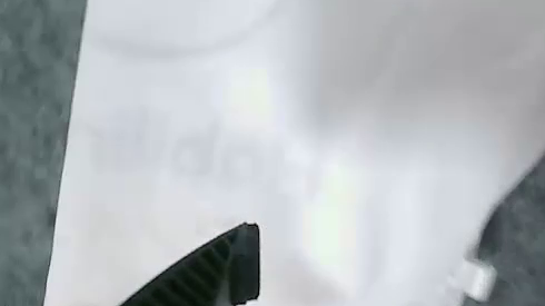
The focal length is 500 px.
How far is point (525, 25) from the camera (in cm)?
16.5
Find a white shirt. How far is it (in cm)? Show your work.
Position in the image: (318, 114)
Opposite edges: (72, 102), (497, 205)
Apparent size = √((497 - 72)² + (205 - 102)²) = 437 px
Real size ≈ 16.0 cm
Distance from the camera = focal length · real size / apparent size = 500 · 16.0 / 437 = 18.3 cm
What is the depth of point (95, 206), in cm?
19.6
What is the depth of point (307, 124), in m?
0.180
